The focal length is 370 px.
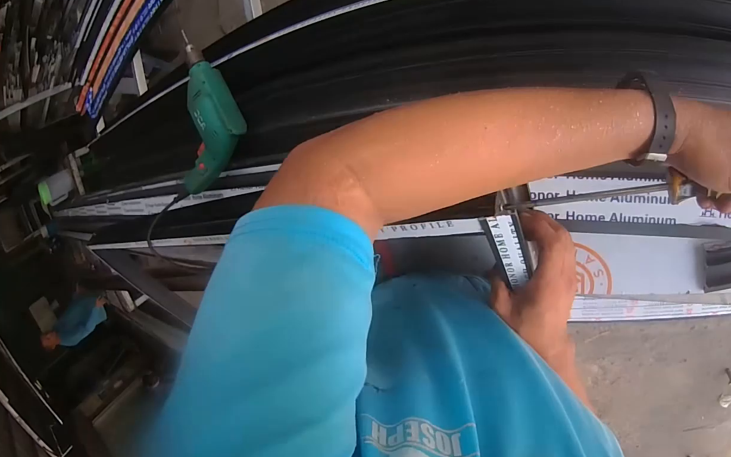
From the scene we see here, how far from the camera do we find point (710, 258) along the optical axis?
32.5cm

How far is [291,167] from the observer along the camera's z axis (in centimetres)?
22.0

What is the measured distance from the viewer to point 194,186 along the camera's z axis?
0.63 m

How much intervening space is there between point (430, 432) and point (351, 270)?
0.11 meters

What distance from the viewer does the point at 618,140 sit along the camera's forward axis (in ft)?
0.59

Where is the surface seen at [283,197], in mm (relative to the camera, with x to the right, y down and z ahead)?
(-47, -18, 206)

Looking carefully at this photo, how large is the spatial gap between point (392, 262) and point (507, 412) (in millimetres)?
435

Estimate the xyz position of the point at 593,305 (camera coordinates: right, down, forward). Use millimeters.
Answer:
(862, 294, 1183)

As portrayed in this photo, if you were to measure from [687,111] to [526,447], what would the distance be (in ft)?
0.80

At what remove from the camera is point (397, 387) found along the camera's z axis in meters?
0.24

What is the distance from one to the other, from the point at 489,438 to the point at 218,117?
56.7 cm

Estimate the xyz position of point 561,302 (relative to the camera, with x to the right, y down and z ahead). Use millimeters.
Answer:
(188, 71, 315)

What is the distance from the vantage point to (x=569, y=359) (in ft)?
1.17

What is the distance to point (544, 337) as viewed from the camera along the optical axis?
13.01 inches

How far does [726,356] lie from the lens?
0.93 metres

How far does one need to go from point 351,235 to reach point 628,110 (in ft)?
0.59

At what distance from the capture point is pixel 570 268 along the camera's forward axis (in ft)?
1.02
